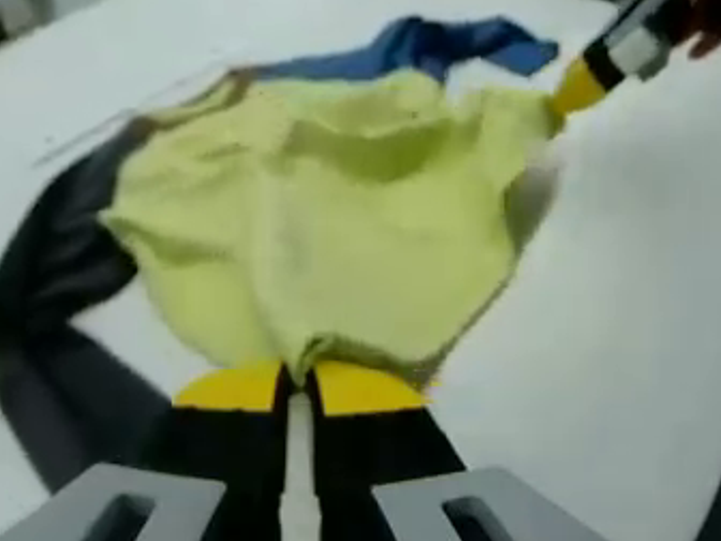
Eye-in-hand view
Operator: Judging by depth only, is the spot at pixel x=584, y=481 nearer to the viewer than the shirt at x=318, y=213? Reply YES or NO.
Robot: YES
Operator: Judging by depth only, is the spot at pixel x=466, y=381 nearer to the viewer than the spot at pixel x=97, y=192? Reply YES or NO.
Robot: YES
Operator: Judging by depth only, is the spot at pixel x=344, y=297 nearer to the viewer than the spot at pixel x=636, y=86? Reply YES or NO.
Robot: YES
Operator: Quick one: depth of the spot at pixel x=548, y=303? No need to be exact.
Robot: 10 inches
